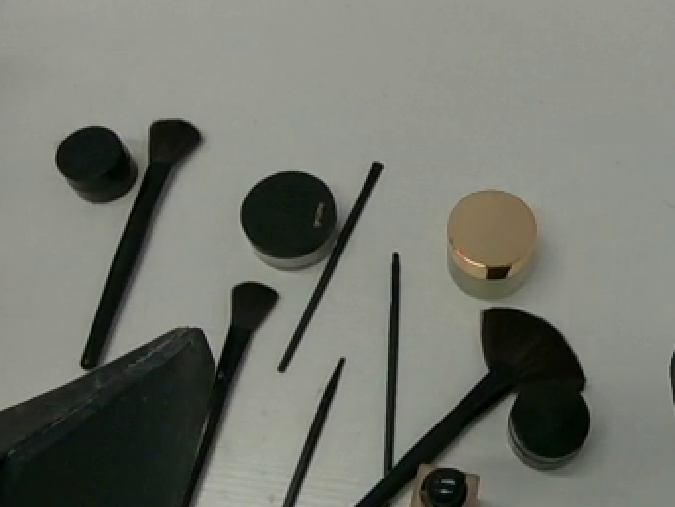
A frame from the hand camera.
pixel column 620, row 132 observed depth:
53.7 centimeters
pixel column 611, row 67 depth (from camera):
56.4 centimeters
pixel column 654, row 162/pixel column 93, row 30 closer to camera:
pixel column 654, row 162
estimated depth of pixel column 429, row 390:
47.1 centimeters
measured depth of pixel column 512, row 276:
47.1 centimeters
